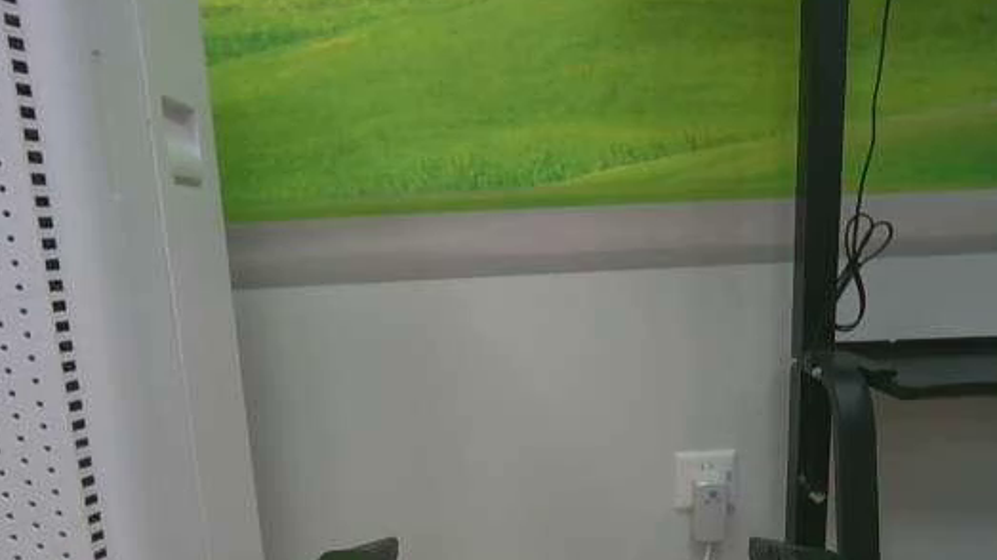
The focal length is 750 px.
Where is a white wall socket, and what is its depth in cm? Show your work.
Position in the image: (713, 465)
Edges: (675, 480), (734, 480)
Apparent size = 734 − 675 = 59 px
Actual size ≈ 8.3 cm
Distance from the camera = focal length × actual size ÷ apparent size = 750 × 8.3 ÷ 59 = 105.5 cm
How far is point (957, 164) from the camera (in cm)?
98.4
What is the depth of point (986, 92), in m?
0.967
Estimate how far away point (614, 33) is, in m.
0.928
